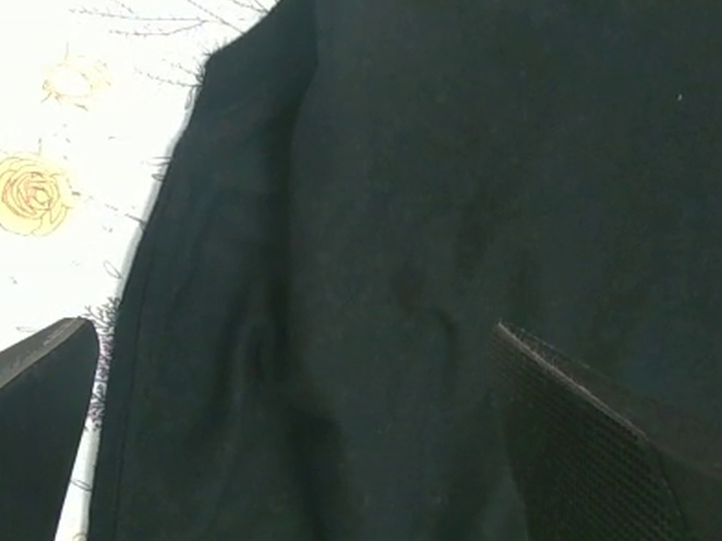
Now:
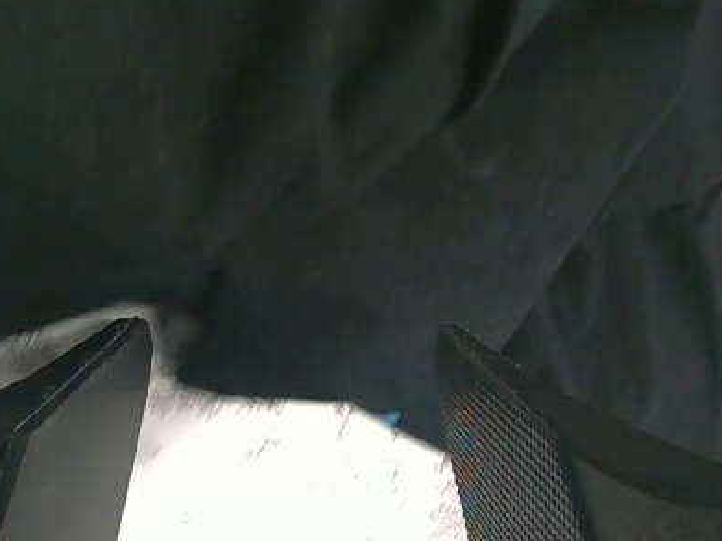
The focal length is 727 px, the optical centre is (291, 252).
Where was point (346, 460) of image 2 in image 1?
hidden
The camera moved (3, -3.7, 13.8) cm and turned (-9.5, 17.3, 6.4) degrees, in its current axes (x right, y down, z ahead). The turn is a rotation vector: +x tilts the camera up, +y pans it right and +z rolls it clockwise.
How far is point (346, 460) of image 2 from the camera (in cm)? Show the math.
Match in image 1: hidden, so can't triangulate
Estimated depth ≈ 19.3 cm
